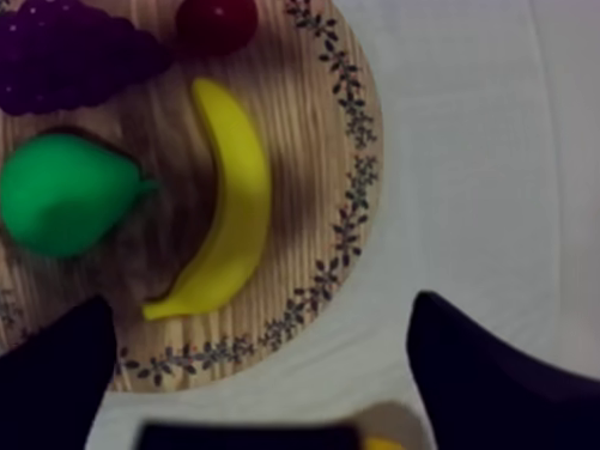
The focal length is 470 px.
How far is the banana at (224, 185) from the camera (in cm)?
27.0
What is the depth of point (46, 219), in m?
0.198
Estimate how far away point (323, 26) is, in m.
0.282
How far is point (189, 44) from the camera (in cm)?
24.6
